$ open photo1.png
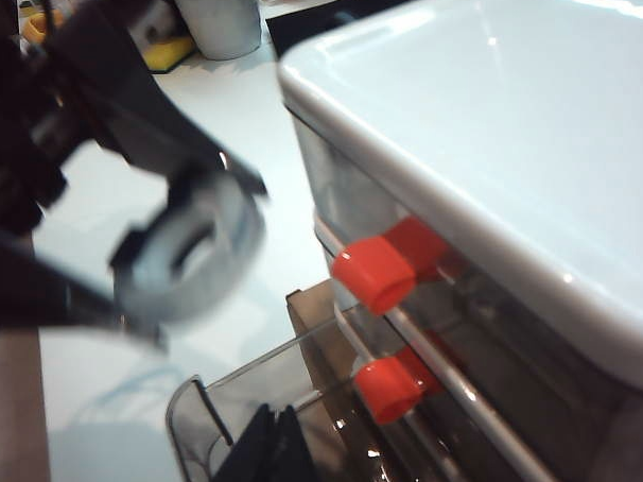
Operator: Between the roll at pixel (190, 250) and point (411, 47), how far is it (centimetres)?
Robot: 8.4
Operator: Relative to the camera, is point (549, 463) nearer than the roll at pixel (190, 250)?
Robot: yep
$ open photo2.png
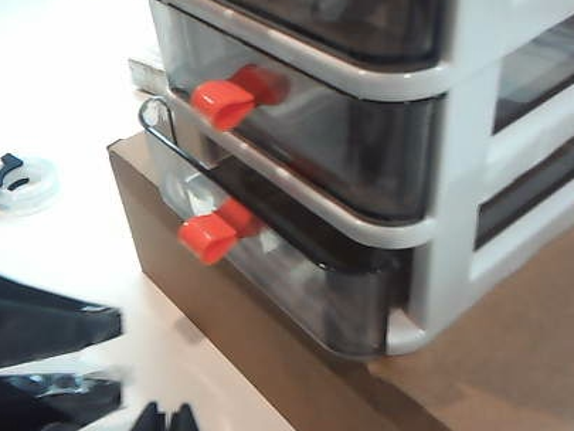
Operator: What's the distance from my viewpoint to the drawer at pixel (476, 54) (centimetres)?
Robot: 15.6
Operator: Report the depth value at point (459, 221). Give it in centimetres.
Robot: 19.4
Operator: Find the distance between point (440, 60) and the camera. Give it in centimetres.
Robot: 15.0
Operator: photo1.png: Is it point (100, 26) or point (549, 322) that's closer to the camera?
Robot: point (549, 322)
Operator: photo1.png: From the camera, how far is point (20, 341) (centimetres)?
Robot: 42.6
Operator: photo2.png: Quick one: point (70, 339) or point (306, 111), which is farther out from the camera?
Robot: point (70, 339)
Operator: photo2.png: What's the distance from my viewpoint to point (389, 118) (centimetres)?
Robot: 16.3
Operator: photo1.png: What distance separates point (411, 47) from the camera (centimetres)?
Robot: 12.8
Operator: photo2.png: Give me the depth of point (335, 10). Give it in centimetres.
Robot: 16.0
